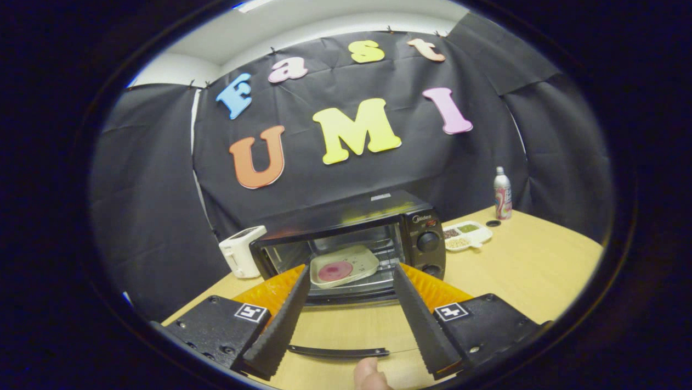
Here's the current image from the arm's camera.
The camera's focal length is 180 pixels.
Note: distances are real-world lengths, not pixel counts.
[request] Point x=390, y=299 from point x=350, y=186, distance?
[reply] 55.0 centimeters
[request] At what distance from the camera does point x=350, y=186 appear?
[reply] 74.6 centimeters
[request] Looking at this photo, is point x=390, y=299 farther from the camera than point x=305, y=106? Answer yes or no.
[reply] No
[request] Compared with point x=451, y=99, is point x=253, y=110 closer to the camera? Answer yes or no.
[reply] No
